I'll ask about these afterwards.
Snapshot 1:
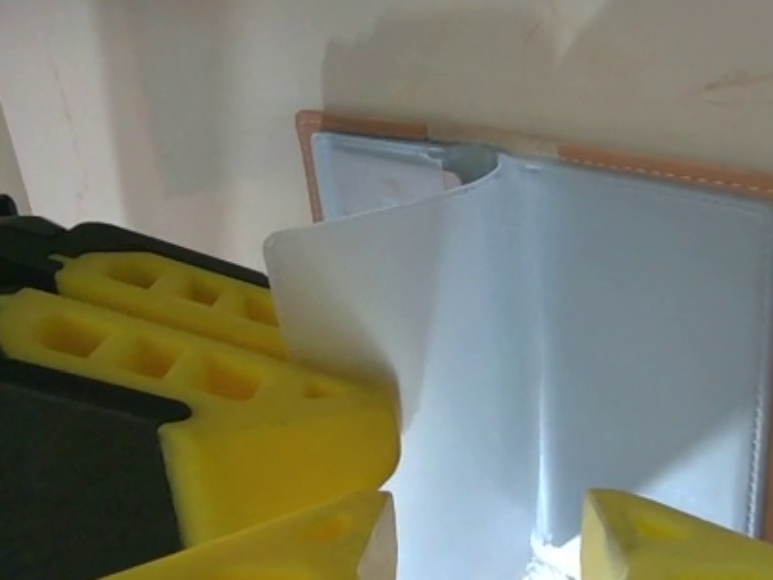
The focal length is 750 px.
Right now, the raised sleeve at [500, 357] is 5.8 cm from the gripper tips.
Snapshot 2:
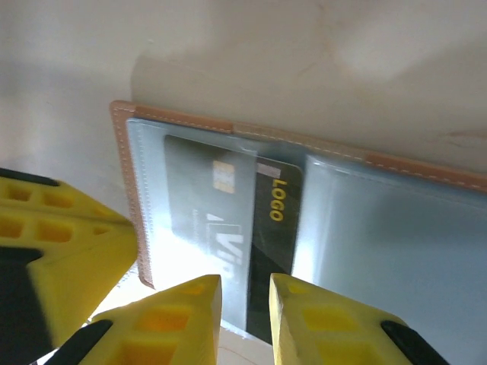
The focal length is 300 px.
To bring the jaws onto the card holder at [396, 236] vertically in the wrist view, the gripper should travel 2.2 cm up.
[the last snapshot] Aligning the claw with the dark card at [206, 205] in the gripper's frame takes 1.6 cm to the left and 1.1 cm up.
